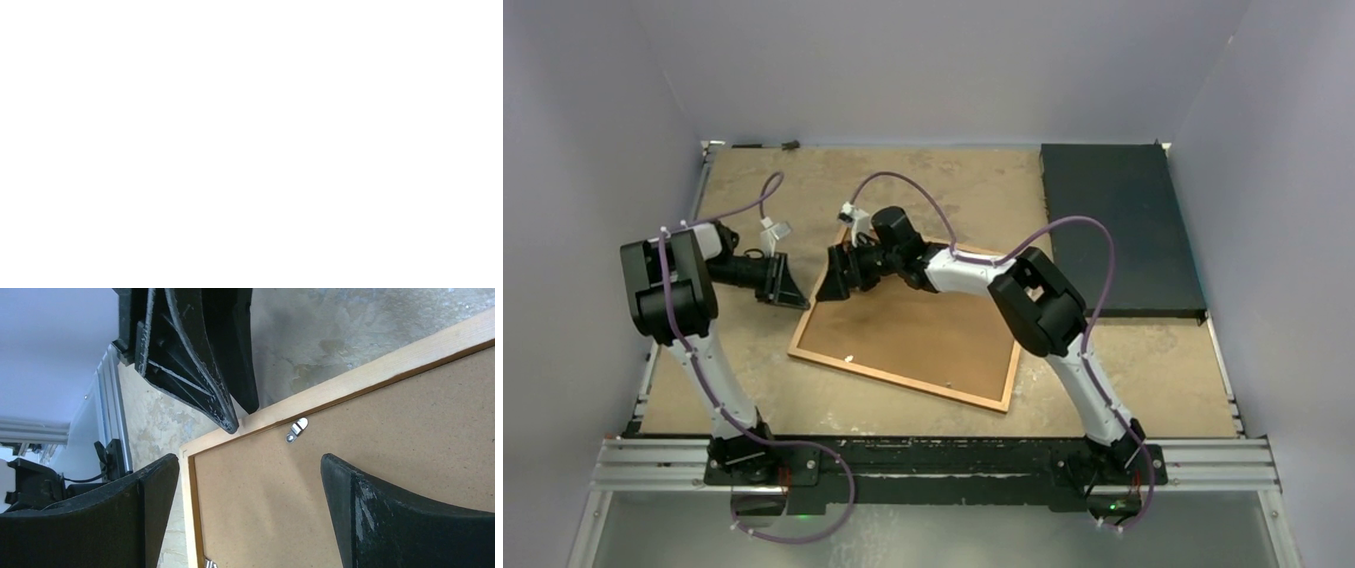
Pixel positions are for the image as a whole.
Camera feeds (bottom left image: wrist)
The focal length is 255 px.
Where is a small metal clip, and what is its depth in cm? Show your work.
Pixel: (297, 430)
Opposite edges: (286, 440), (306, 418)
Size in pixels = √((306 − 286)² + (440 − 418)²) = 30 px
True size ≈ 2.3 cm
Distance from the camera = focal length × true size / size in pixels = 255 × 2.3 / 30 = 19.6 cm
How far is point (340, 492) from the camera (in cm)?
11.8
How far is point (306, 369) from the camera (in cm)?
19.7
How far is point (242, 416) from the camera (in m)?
0.222
